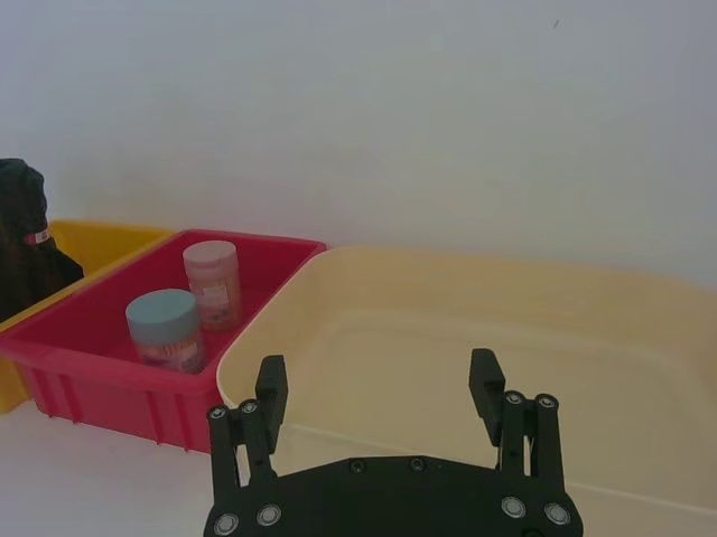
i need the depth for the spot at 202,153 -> Roughly 47.6 cm.
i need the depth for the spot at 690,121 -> Roughly 32.6 cm.
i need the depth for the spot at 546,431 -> Roughly 13.7 cm.
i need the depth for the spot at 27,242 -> Roughly 42.9 cm.
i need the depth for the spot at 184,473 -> Roughly 29.8 cm.
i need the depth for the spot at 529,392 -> Roughly 36.3 cm.
